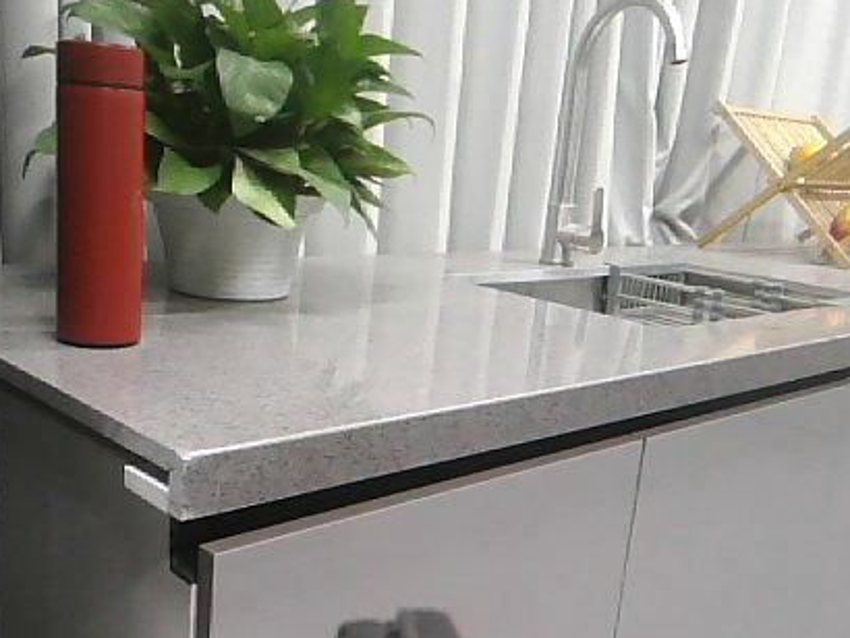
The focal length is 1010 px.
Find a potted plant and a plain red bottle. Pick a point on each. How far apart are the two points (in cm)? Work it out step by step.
Potted plant: at (235, 125), depth ≈ 100.1 cm
Plain red bottle: at (102, 195), depth ≈ 82.0 cm
Difference in the image plane ≈ 13.2 cm
Depth difference = 100.1 - 82.0 = 18.1 cm
Total distance = √(difference in the image plane² + depth difference²) = √(13.2² + 18.1²) = 22.4 cm
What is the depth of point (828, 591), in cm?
139.3
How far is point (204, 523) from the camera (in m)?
0.676
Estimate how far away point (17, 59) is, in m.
1.156
